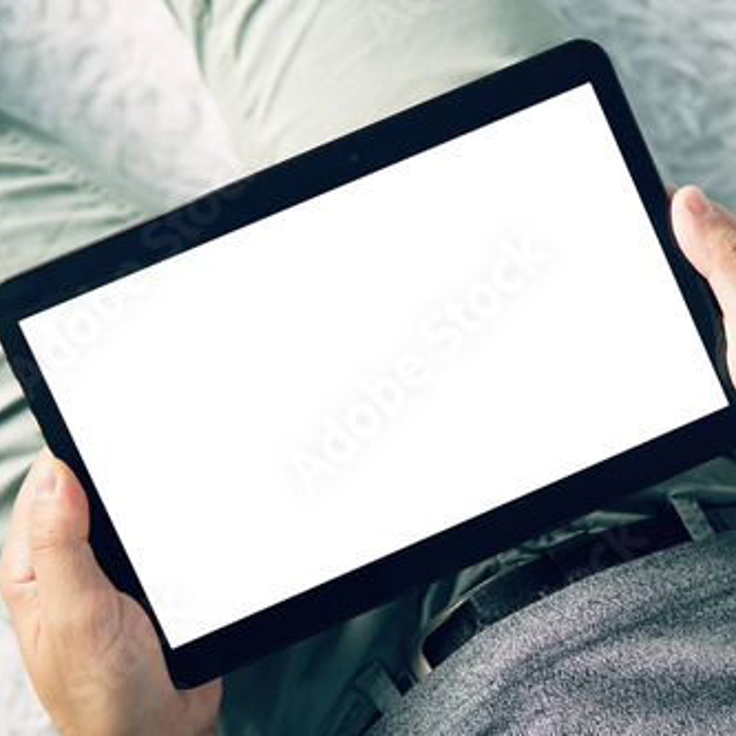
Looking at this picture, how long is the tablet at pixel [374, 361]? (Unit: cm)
24.0 cm

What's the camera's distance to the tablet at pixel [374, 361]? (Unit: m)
0.476 m

